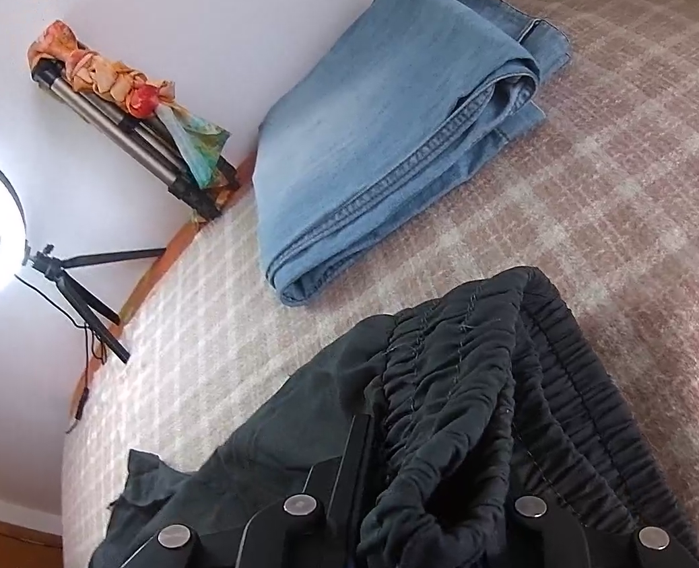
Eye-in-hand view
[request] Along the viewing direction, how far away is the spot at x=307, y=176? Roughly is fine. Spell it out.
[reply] twelve inches
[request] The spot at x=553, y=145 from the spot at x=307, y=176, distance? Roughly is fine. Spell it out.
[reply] seven inches
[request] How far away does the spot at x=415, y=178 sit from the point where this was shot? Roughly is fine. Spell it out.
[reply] nine inches
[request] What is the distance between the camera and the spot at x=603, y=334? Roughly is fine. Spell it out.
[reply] six inches
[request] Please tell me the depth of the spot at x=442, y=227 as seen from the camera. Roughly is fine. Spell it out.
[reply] nine inches
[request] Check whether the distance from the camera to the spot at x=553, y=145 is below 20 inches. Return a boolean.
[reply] true
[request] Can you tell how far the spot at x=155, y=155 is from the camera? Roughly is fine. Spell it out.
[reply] sixteen inches
